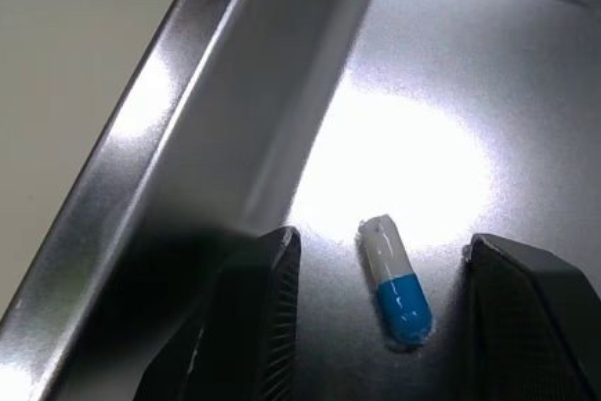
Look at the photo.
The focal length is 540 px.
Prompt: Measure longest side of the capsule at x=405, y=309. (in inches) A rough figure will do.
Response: 1

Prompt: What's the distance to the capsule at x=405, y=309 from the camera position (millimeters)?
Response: 99

